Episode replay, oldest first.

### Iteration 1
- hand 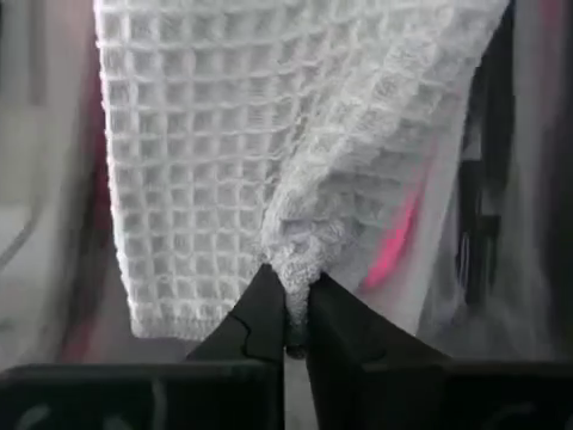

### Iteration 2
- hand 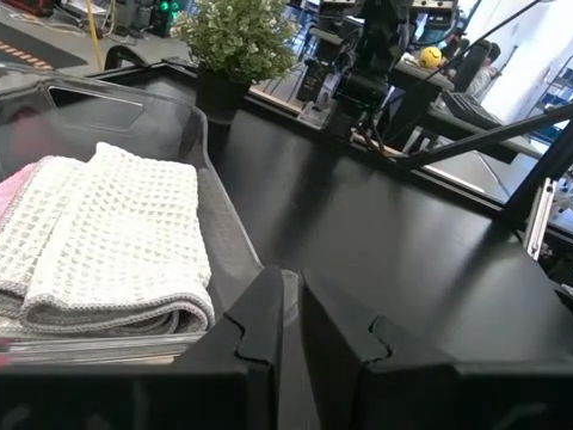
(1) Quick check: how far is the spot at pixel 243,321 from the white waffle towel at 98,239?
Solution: 17.5 centimeters
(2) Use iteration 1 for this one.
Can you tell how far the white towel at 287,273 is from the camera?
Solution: 9.6 centimeters
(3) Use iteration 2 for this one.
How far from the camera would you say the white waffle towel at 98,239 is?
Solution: 21.4 centimeters
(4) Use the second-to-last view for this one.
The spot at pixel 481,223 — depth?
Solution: 16.1 centimeters
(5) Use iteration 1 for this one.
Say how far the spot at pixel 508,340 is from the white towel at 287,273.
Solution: 11.4 centimeters
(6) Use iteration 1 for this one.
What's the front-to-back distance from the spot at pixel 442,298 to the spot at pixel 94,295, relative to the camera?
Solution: 9.9 centimeters
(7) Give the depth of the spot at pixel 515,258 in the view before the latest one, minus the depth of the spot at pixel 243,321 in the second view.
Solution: 8.6 centimeters
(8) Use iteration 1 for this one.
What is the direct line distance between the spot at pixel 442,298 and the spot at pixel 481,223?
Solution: 3.4 centimeters
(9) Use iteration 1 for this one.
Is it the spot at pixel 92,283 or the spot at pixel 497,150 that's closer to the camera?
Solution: the spot at pixel 497,150
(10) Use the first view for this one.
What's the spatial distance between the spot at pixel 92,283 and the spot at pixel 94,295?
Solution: 0.9 centimeters
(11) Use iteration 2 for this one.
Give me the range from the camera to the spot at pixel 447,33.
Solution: 55.7 centimeters
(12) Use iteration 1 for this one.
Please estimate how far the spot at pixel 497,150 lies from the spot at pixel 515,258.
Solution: 4.3 centimeters
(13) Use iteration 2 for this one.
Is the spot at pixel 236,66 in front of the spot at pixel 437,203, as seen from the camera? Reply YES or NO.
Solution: YES
